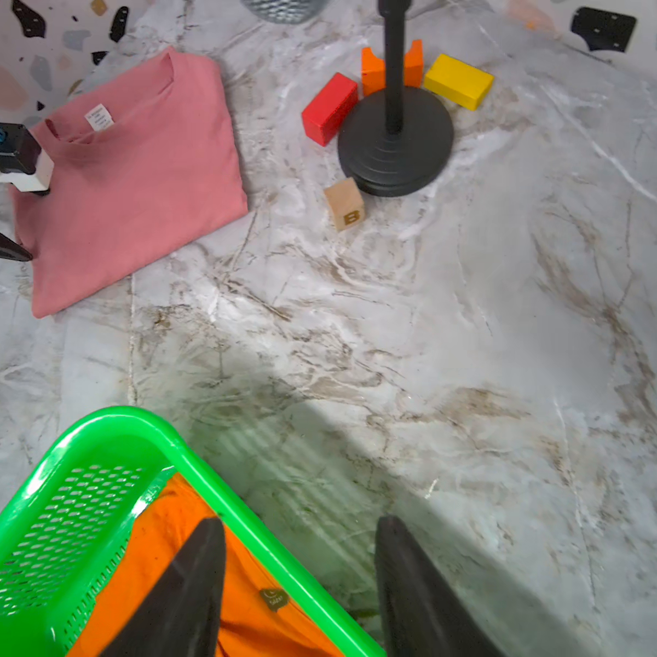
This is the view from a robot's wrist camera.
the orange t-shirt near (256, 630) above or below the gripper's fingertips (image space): below
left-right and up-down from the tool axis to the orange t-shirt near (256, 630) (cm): 3.4 to the left; 21.8 down
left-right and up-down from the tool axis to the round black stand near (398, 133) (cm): 9.0 to the right; 8.4 up
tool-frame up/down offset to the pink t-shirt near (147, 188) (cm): 3.3 up
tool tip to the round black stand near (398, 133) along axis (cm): 33.1
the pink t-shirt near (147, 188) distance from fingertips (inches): 16.1
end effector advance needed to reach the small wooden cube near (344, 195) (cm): 29.3
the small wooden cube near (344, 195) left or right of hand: right
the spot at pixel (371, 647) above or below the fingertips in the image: below
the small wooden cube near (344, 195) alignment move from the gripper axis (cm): 3.6 to the right; 3.7 up
